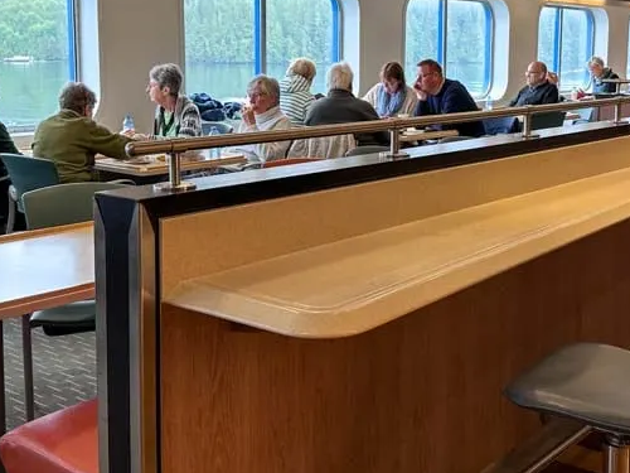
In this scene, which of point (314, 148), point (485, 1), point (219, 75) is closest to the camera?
point (314, 148)

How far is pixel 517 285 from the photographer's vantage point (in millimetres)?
2953

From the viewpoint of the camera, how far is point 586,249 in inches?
132

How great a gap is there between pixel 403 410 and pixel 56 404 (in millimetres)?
1894

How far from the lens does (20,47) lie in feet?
24.7

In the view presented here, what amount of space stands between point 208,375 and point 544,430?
177cm

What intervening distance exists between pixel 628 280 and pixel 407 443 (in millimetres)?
1641

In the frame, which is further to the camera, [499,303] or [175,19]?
[175,19]

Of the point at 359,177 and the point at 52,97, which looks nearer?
the point at 359,177

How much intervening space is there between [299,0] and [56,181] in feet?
18.7

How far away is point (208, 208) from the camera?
6.02 ft

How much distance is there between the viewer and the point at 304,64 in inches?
260

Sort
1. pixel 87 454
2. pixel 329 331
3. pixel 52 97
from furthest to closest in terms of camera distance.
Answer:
1. pixel 52 97
2. pixel 87 454
3. pixel 329 331

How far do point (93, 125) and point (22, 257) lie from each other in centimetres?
256

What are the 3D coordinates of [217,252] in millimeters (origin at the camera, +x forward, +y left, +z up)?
(1872, 203, -31)

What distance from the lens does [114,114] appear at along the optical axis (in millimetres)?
7752

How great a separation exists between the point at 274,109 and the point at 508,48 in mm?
8379

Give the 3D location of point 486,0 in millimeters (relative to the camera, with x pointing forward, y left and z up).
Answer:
(12568, -2555, 3500)

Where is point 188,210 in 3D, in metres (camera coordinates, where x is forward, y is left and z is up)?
(1.79, 0.25, 0.06)

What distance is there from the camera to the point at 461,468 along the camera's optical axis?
9.39ft

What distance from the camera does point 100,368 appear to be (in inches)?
71.9

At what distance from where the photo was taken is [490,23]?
12.9 meters

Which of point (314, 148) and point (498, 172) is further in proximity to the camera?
point (314, 148)
